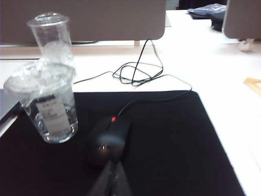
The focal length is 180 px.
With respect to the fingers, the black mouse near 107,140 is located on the left.
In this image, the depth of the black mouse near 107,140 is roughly 26.2 centimetres.
